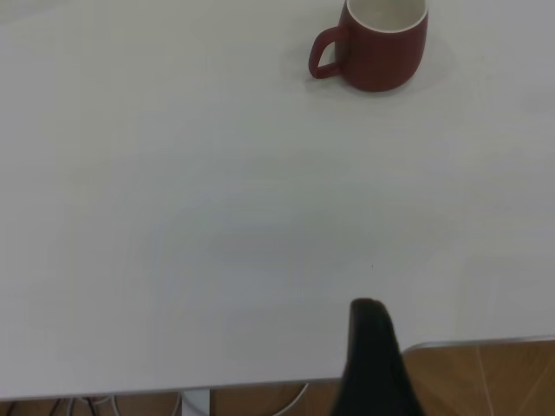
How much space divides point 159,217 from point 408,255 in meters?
0.240

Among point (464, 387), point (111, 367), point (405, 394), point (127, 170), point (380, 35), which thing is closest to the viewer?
point (405, 394)

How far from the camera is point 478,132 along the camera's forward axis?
552mm

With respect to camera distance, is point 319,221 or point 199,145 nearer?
point 319,221

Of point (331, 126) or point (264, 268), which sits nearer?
point (264, 268)

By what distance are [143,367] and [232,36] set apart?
1.243ft

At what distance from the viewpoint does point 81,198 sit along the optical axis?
1.734 feet

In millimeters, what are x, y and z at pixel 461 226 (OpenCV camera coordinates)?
(169, 12, 505)

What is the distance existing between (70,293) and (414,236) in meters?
0.322

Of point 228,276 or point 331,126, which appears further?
point 331,126

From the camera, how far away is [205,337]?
0.465 meters

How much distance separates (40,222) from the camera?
0.518 metres

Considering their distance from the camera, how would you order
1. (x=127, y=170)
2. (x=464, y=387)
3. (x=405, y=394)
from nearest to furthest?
(x=405, y=394)
(x=127, y=170)
(x=464, y=387)

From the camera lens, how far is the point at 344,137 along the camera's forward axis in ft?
1.816

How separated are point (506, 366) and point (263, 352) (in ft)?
3.336

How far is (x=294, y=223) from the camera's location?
1.679 ft

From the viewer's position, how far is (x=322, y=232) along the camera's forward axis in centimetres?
50.6

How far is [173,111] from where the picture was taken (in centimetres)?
57.3

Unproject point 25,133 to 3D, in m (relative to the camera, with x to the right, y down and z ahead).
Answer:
(-0.271, -0.085, 0.564)

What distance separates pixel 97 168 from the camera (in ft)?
1.783

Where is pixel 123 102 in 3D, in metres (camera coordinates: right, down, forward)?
(-0.173, -0.121, 0.579)

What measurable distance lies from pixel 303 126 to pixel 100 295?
0.262m

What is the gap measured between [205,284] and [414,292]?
188 millimetres
